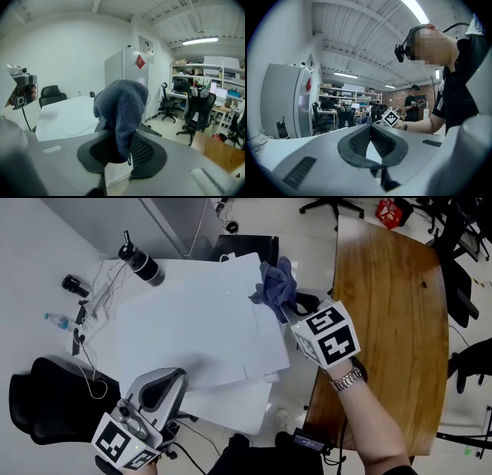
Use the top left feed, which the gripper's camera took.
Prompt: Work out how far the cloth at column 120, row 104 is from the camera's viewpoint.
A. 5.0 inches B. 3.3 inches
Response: B

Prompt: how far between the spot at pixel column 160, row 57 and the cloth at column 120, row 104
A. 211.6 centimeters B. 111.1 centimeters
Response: A

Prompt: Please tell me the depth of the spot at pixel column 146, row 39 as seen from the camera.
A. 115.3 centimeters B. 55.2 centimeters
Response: A

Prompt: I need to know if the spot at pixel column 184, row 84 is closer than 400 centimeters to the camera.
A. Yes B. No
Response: A

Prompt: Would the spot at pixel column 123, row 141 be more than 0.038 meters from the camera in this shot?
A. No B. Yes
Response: B

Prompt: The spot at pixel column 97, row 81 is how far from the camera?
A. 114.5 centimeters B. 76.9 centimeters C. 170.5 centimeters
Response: A

